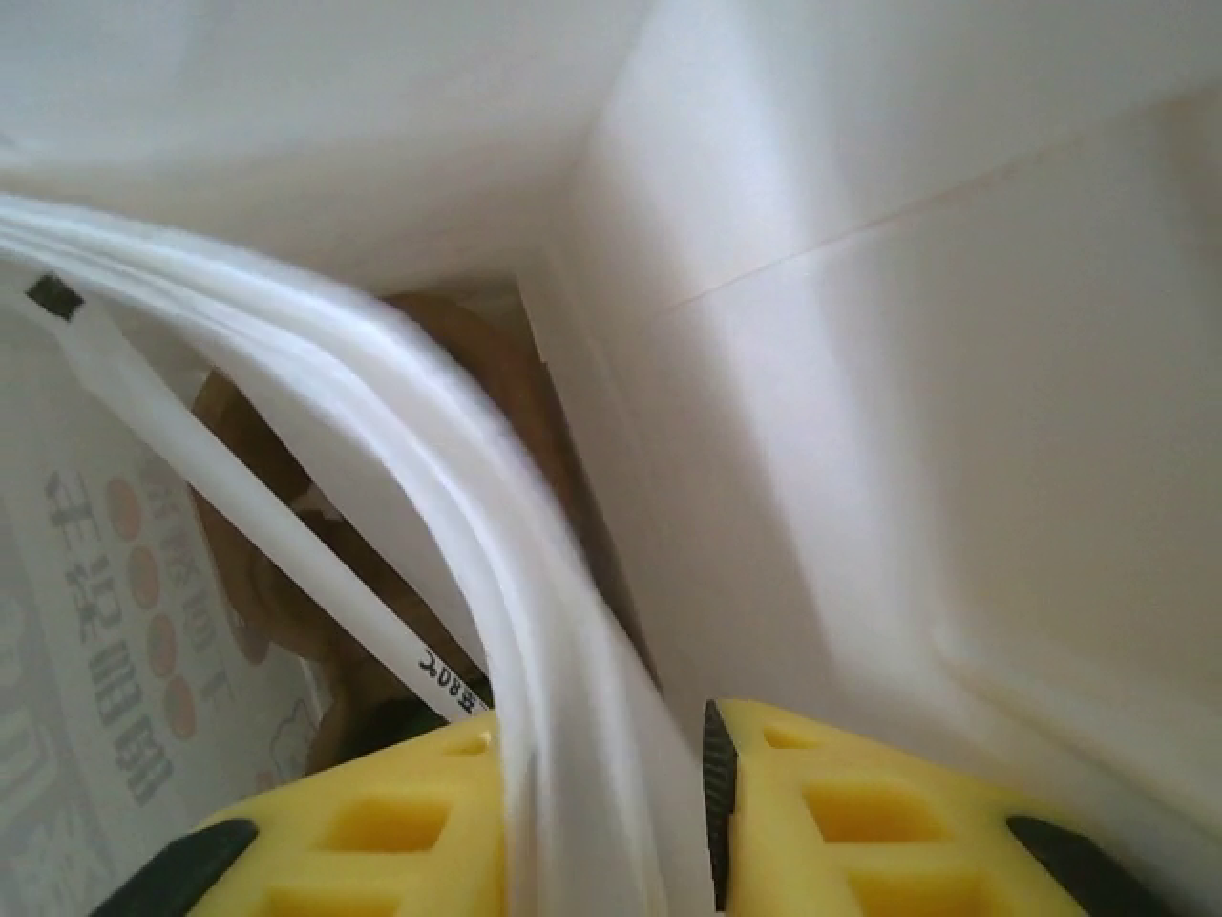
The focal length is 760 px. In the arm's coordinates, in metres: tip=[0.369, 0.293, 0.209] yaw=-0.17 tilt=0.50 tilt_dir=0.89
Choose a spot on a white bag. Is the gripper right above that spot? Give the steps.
White bag: pixel (604, 810)
Where the gripper would land: (627, 744)
Gap right in the image ≈ -0.007 m
Gap up in the image ≈ 0.002 m
Image right, in the arm's axes = (cos(yaw), sin(yaw)) = (cos(-0.17), sin(-0.17)) = (0.986, -0.169)
Image up, in the arm's axes = (-sin(yaw), cos(yaw)) = (0.169, 0.986)
Move = gap right · image right + gap up · image up = -0.007 · (0.986, -0.169) + 0.002 · (0.169, 0.986) = (-0.007, 0.003) m
New position = tip + move = (0.369, 0.293) + (-0.007, 0.003) = (0.362, 0.296) m
Length of the move = √((-0.007)² + 0.003²) = 0.008 m
Lined up (within 0.02 m)? 0.008 < 0.02, so yes
